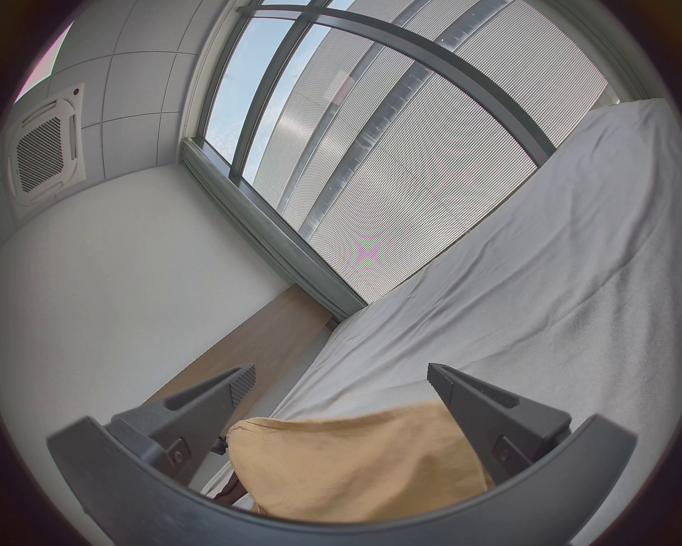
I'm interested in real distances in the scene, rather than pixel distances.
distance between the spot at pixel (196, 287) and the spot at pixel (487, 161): 183 centimeters
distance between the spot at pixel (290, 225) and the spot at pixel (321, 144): 65 centimeters
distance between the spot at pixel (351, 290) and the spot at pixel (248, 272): 80 centimeters
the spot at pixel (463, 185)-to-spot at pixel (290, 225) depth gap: 65 centimeters
